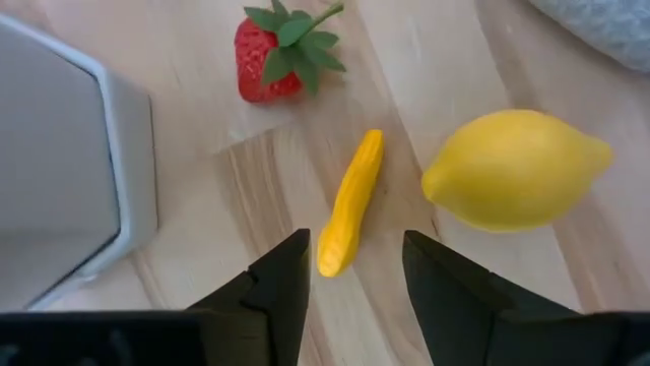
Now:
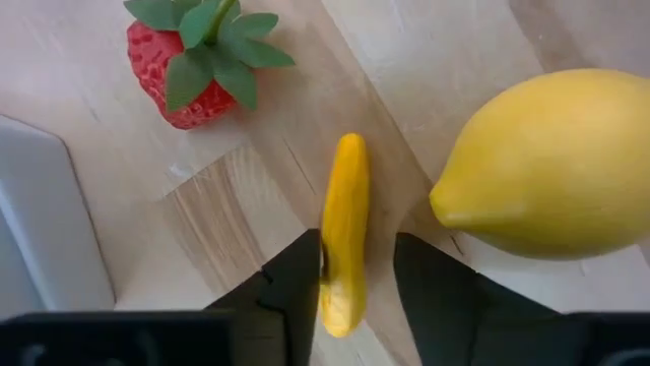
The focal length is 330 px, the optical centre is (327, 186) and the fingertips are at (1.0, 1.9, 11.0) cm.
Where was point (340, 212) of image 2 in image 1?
[355, 183]
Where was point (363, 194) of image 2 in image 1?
[374, 173]
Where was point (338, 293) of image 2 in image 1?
[337, 239]
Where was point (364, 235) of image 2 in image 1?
[367, 204]
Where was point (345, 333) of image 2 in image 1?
[335, 274]
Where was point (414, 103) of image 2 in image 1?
[419, 115]
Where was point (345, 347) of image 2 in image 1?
[334, 289]
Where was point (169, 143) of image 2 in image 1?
[232, 111]
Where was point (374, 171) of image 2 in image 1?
[384, 159]
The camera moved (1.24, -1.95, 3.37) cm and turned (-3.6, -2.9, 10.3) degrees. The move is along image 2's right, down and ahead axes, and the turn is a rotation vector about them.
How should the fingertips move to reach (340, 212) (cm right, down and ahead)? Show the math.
In image 1: (355, 183)
Lens distortion: small
Without the rotation = (355, 183) rotated by (3.6, 2.9, -10.3) degrees = (369, 156)
Disparity in y = 156 − 212 = -56 px
Pixels from centre = 156 − 186 = -30 px
Depth = (focal length × move down − pixels from centre × move ahead) / disparity = (330 × (-1.95) − (-30) × 3.37) / (-56) = (-643.5 − (-101.1)) / (-56) = -542.4 / (-56) = 9.7 cm
Right of the camera = (x − centre x) × depth / focal length = (340 − 327) × 9.7 / 330 = 0.4 cm
Down from the camera = (y − centre y) × depth / focal length = (212 − 186) × 9.7 / 330 = 0.8 cm
Offset = (right, down, depth) − fingertips = (0.4, 0.8, 9.7) − (1.0, 1.9, 11.0) = (-0.6, -1.1, -1.3) cm
Would the fingertips close on that exact spot? maybe
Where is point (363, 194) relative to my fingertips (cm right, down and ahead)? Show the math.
In image 1: (374, 173)
Lens distortion: small
Without the rotation = (374, 173) rotated by (3.6, 2.9, -10.3) degrees = (386, 142)
Disparity in y = 142 − 194 = -52 px
Pixels from centre = 142 − 186 = -44 px
Depth = (focal length × move down − pixels from centre × move ahead) / disparity = (330 × (-1.95) − (-44) × 3.37) / (-52) = (-643.5 − (-148.28)) / (-52) = -495.22 / (-52) = 9.5 cm
Right of the camera = (x − centre x) × depth / focal length = (363 − 327) × 9.5 / 330 = 1.0 cm
Down from the camera = (y − centre y) × depth / focal length = (194 − 186) × 9.5 / 330 = 0.2 cm
Offset = (right, down, depth) − fingertips = (1.0, 0.2, 9.5) − (1.0, 1.9, 11.0) = (0.0, -1.7, -1.5) cm
Would the fingertips close on that exact spot? no
